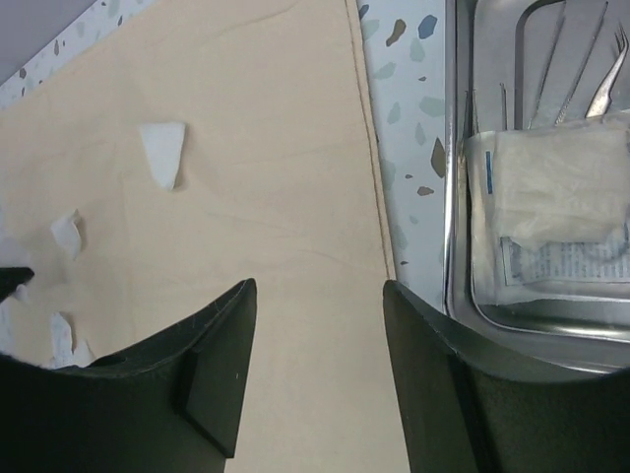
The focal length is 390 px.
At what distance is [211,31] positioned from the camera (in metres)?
0.353

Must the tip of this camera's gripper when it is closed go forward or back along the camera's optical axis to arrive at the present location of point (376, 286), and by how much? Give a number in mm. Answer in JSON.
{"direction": "forward", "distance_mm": 129}

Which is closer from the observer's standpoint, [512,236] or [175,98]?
[512,236]

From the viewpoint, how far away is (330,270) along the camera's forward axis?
29.7 centimetres

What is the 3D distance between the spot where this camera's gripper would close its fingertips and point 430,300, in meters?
0.138

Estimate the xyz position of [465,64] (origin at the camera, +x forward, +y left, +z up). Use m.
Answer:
(0.243, -0.090, 0.112)

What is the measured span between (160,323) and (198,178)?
156 mm

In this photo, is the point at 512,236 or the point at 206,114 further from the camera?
the point at 206,114

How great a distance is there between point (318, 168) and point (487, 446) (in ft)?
0.840

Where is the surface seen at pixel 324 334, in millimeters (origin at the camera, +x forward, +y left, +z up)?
(301, -1, -71)

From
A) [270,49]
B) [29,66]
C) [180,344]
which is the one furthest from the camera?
[29,66]

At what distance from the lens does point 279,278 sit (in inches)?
12.64

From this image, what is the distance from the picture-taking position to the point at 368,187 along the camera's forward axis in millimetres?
279

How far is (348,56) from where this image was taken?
11.23 inches

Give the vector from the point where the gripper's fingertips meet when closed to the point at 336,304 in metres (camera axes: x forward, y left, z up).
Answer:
(0.146, -0.011, -0.029)

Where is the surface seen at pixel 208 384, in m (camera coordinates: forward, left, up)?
(0.088, 0.026, -0.032)

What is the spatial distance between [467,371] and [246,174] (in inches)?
11.67

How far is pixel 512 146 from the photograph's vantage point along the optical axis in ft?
0.706

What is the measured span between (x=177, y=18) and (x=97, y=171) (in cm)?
19.6

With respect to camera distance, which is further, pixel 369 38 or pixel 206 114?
pixel 206 114

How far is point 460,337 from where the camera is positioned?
0.089 meters

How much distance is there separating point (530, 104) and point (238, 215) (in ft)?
0.770

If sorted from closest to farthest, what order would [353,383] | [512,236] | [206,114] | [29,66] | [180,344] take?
[180,344] < [512,236] < [353,383] < [206,114] < [29,66]

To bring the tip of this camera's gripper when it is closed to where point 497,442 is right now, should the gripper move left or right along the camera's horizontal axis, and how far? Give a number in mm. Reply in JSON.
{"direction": "right", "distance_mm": 28}

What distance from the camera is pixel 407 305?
112 millimetres

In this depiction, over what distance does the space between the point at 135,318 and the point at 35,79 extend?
0.378m

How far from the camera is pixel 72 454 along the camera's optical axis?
46 mm
